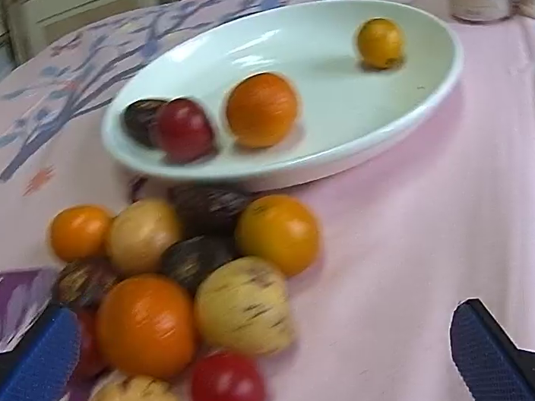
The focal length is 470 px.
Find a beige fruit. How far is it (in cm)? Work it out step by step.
Location: (240, 299)
Edges: (232, 261), (251, 355)
Size in the image = √((251 - 232)² + (355 - 261)²) = 96 px
Physical size ≈ 3.8 cm
Distance = focal length × physical size / size in the image = 470 × 3.8 / 96 = 18.6 cm
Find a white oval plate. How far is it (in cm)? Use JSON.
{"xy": [359, 111], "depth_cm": 30.6}
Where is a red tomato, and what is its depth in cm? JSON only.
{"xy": [227, 385], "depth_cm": 15.5}
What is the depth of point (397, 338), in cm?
17.6
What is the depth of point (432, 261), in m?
0.20
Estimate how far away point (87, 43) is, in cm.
63.2
